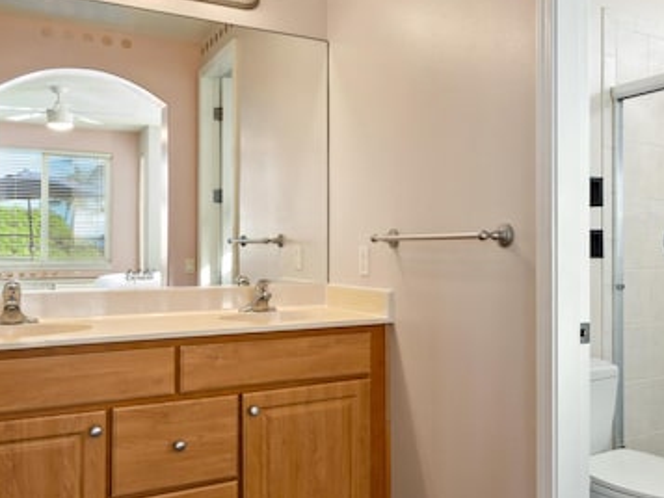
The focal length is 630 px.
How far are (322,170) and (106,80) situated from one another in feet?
2.86

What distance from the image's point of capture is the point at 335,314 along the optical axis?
7.82 ft

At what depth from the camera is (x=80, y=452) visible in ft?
6.05

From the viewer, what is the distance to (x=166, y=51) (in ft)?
8.15

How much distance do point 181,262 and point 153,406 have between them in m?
0.72

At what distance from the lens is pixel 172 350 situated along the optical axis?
1.95m

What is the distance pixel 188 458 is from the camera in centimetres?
196

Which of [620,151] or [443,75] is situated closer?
[443,75]

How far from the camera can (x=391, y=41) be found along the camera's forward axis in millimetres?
2239

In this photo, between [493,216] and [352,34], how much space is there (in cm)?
113

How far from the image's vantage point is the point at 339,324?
218 cm

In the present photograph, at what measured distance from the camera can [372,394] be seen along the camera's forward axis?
2.25 meters

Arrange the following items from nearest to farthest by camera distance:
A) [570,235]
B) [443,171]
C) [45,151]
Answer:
[570,235], [443,171], [45,151]

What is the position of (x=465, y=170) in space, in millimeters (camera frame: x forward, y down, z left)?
(1866, -238, -406)

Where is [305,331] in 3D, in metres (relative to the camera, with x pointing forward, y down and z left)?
(2.14, 0.28, 0.08)

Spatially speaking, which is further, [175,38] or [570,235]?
[175,38]

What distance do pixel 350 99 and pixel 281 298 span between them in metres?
0.86

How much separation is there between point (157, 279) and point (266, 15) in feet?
3.76

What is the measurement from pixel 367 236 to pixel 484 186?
0.70 meters

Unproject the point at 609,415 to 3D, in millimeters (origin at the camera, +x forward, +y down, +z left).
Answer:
(2187, 605, -1007)

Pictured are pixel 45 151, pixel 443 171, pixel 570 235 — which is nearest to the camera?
pixel 570 235

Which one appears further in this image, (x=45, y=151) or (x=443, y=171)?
(x=45, y=151)

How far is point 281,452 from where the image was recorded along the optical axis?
6.86ft
